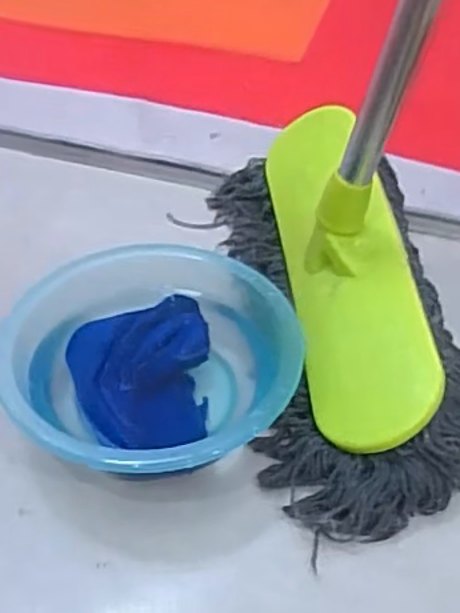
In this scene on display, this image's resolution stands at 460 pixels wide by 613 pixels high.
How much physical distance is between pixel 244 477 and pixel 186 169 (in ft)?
1.18

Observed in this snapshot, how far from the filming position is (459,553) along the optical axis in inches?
17.84

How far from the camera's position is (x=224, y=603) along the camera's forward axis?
1.417 ft

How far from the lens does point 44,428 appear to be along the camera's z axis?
1.474 feet

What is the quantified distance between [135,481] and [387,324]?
0.20 metres

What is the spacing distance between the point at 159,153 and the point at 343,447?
0.40m

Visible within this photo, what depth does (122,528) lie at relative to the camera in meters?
0.47

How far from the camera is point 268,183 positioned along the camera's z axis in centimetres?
69.3

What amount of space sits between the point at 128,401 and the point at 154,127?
1.308ft

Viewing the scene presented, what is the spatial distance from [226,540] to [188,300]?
18.6 cm

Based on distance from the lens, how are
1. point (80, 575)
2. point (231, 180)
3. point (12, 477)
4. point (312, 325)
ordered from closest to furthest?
point (80, 575) → point (12, 477) → point (312, 325) → point (231, 180)

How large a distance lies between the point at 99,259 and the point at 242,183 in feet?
0.67

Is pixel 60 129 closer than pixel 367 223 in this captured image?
No

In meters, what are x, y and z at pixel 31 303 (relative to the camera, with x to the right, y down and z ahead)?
(-0.137, 0.000, 0.536)

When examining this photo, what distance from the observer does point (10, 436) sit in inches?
20.77

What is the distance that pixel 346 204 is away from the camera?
55.4cm

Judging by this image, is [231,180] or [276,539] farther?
[231,180]

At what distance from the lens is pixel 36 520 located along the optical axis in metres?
0.48

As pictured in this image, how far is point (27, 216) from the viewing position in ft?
2.35

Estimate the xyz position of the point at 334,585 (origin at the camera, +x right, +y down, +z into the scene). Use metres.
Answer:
(0.064, 0.173, 0.439)

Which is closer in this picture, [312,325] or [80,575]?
[80,575]

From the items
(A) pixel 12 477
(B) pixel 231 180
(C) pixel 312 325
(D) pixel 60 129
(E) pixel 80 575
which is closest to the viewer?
(E) pixel 80 575

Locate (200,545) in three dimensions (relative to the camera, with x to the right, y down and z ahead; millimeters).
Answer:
(-19, 153, 462)
